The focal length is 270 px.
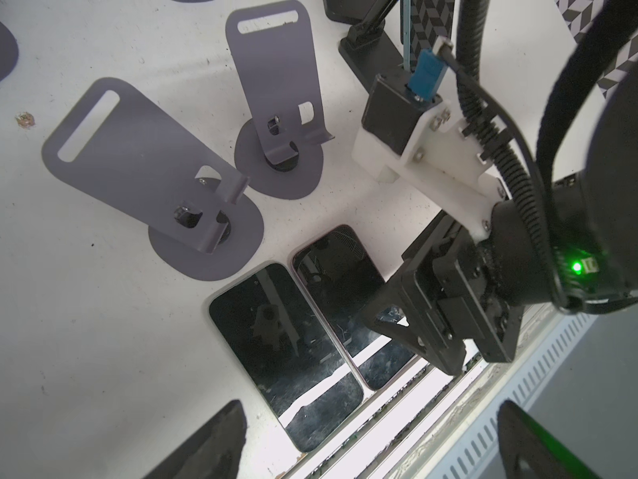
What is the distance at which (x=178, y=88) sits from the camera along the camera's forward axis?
0.283m

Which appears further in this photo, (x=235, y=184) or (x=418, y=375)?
(x=418, y=375)

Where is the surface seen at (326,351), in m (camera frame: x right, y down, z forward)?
(0.009, 0.099, 0.247)

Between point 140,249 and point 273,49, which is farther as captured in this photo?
point 140,249

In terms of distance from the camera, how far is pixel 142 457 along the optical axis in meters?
0.210

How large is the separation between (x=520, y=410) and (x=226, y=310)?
0.221m

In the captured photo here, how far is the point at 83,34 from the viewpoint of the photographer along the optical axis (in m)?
0.278

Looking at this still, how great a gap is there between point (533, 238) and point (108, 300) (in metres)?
0.287

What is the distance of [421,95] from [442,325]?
11.2 cm

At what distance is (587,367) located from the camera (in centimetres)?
30.0

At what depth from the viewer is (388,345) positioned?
0.259m

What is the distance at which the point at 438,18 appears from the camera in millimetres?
263

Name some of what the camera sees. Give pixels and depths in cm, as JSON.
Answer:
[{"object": "grey-edged phone", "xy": [284, 353], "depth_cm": 24.1}]

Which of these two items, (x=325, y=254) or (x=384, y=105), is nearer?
(x=384, y=105)

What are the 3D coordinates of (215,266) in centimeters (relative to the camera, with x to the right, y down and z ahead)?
(-8.8, 2.4, 25.0)

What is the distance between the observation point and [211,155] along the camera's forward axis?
0.193 metres

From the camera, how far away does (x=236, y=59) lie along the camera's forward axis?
0.182 m

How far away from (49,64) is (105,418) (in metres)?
0.267
